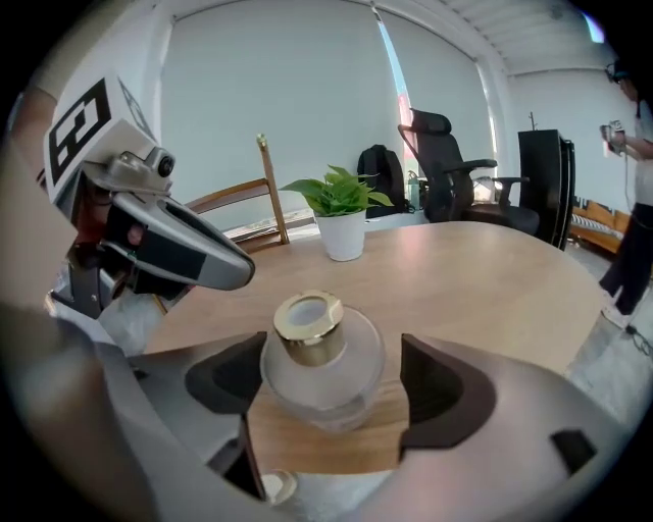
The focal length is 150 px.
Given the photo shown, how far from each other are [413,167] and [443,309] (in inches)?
55.67

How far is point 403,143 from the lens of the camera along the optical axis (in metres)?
1.02

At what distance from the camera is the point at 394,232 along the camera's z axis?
17.92 inches

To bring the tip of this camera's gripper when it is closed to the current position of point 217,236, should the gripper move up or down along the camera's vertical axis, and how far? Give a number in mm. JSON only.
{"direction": "up", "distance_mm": 77}

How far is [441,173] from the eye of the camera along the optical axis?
76.3 cm

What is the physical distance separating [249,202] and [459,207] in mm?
1176

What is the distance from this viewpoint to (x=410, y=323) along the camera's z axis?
169 millimetres

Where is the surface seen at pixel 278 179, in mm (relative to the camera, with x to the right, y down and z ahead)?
(-325, -520, 906)

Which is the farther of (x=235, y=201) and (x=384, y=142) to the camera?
(x=384, y=142)

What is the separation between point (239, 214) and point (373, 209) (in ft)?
2.99

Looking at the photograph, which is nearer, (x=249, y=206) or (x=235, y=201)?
(x=235, y=201)

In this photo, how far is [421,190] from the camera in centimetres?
103.6

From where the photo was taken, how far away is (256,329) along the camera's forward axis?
0.20 metres

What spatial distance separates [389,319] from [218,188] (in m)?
1.14

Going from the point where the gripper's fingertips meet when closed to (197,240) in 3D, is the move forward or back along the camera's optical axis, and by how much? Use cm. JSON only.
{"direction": "back", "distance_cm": 1.9}

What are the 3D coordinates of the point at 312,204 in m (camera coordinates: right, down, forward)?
(-0.032, -0.114, 0.303)

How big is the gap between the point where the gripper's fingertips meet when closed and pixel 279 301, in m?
0.17

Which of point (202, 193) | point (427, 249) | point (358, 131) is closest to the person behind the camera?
point (427, 249)

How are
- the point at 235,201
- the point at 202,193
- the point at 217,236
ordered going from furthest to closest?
the point at 202,193 → the point at 235,201 → the point at 217,236

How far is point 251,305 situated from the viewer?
25.5cm

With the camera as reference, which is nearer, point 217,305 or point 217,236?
point 217,236

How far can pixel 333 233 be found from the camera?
12.31 inches

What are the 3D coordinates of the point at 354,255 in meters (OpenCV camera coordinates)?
(0.058, -0.011, 0.341)

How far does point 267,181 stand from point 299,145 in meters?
0.57

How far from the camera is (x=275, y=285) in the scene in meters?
0.30

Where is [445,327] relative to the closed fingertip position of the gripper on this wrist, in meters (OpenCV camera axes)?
(0.146, 0.027, 0.043)

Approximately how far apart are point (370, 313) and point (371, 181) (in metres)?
0.95
